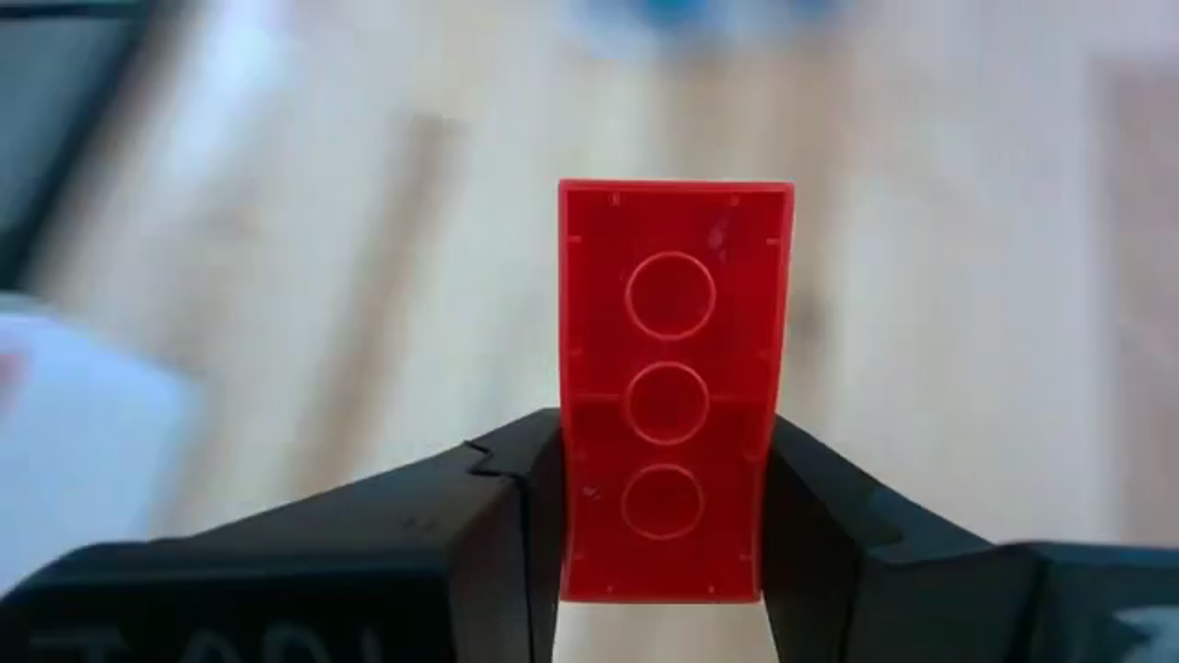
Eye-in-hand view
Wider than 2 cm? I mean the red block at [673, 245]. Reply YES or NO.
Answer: YES.
